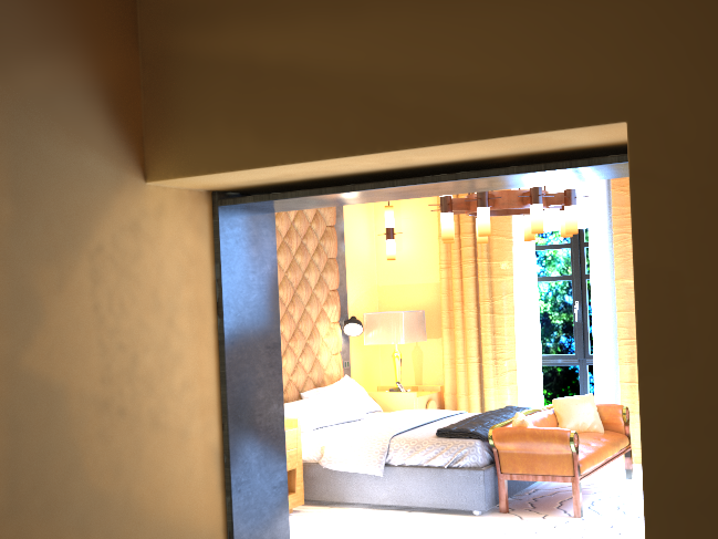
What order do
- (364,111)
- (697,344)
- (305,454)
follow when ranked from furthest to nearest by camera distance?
(305,454) → (364,111) → (697,344)

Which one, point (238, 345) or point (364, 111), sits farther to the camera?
point (238, 345)

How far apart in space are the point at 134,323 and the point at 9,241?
86 cm

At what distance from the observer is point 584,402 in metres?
7.83

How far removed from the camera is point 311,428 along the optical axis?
7.61m

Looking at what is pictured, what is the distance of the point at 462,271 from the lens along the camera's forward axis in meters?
9.21

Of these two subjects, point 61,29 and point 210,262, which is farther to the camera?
point 210,262

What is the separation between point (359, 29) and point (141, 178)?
141 centimetres

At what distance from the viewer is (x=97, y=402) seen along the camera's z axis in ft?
15.5

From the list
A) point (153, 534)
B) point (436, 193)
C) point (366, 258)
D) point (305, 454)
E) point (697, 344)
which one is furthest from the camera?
point (366, 258)

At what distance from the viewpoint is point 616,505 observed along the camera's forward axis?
687cm

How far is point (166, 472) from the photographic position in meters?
5.12

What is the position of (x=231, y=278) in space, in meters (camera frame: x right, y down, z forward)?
(-0.73, 0.05, 5.66)

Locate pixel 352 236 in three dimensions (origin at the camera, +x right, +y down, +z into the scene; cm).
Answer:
(-6, -32, 951)

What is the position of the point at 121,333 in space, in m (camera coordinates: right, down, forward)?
(-1.18, 0.32, 4.89)

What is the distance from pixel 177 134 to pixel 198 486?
1.90m

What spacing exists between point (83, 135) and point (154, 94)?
0.51 metres

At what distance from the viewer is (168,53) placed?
5.06 m

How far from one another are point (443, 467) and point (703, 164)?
3.64 metres

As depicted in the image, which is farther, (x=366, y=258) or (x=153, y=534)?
(x=366, y=258)

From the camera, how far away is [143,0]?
5.14 meters

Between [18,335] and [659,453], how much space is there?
9.07 feet

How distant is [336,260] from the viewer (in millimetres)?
9114
